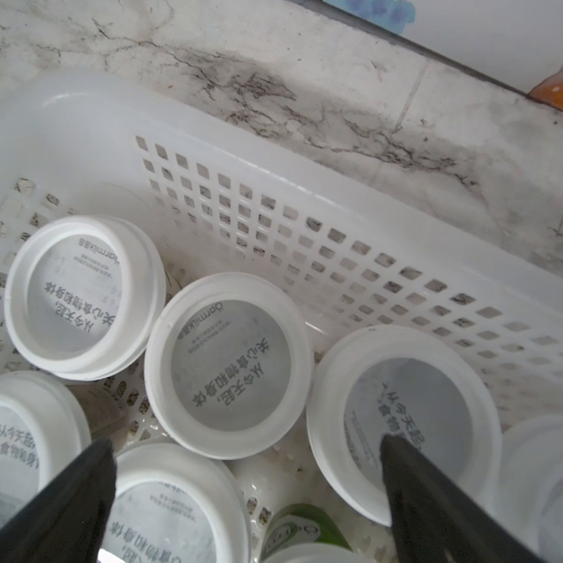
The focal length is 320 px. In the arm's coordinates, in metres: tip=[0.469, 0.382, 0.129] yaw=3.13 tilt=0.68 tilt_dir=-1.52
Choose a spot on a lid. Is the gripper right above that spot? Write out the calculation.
Lid: pixel (227, 358)
Where the gripper would land: (245, 441)
Gap right in the picture ≈ -0.008 m
Gap up in the picture ≈ 0.028 m
Picture right, in the arm's axes = (cos(yaw), sin(yaw)) = (cos(3.13), sin(3.13)) = (-1.000, 0.012)
Picture up, in the arm's axes = (-sin(yaw), cos(yaw)) = (-0.012, -1.000)
Move = gap right · picture right + gap up · picture up = -0.008 · (-1.000, 0.012) + 0.028 · (-0.012, -1.000) = (0.008, -0.028) m
Target = tip + move = (0.469, 0.382) + (0.008, -0.028) = (0.477, 0.354) m
Distance to move = √(0.008² + (-0.028)²) = 0.029 m
Lined up (within 0.02 m)? 0.029 ≥ 0.02, so no
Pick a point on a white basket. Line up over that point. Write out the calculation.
White basket: pixel (233, 206)
Where the gripper would land: (245, 441)
Gap right in the picture ≈ -0.006 m
Gap up in the picture ≈ 0.091 m
Picture right, in the arm's axes = (cos(yaw), sin(yaw)) = (cos(3.13), sin(3.13)) = (-1.000, 0.012)
Picture up, in the arm's axes = (-sin(yaw), cos(yaw)) = (-0.012, -1.000)
Move = gap right · picture right + gap up · picture up = -0.006 · (-1.000, 0.012) + 0.091 · (-0.012, -1.000) = (0.005, -0.091) m
Target = tip + move = (0.469, 0.382) + (0.005, -0.091) = (0.474, 0.291) m
Distance to move = √(0.005² + (-0.091)²) = 0.091 m
Lined up already (within 0.02 m)? 0.091 ≥ 0.02, so no
